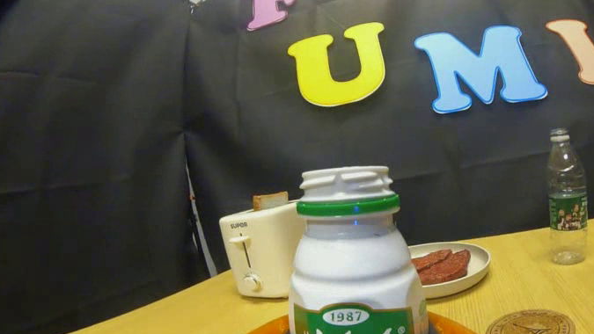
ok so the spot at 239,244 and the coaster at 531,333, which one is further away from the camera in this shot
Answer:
spot at 239,244
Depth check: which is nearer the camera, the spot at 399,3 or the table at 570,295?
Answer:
table at 570,295
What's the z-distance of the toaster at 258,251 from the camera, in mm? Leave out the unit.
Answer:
395
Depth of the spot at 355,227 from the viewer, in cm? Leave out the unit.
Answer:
9.1
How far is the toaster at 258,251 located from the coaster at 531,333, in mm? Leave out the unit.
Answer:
353
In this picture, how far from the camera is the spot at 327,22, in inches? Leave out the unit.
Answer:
33.8
